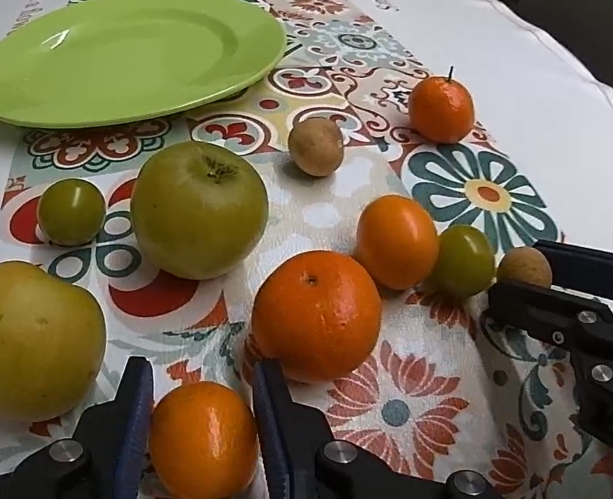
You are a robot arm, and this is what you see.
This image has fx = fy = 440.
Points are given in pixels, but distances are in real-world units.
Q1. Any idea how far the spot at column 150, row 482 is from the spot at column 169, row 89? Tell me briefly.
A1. Around 20.7 cm.

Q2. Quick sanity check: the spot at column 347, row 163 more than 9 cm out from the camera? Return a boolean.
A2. True

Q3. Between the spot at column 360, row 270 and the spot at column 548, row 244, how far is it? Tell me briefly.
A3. ~9.9 cm

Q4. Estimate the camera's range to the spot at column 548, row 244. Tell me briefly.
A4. 17.3 cm, roughly.

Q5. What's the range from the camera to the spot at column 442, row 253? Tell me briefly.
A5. 16.6 cm or so.

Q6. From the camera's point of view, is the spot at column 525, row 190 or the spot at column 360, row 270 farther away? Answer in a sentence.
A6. The spot at column 525, row 190 is further away.

